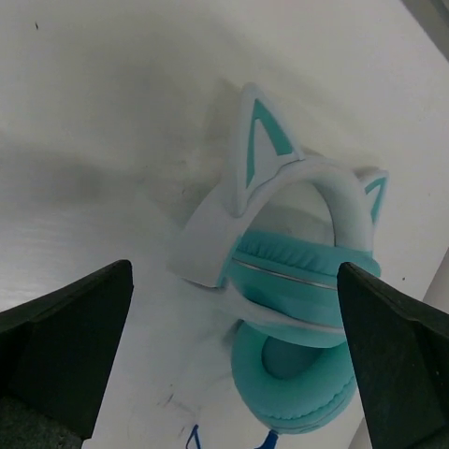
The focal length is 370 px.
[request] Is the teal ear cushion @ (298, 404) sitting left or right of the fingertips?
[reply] right
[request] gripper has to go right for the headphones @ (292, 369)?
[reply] Yes.
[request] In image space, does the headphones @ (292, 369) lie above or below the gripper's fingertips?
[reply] Below.
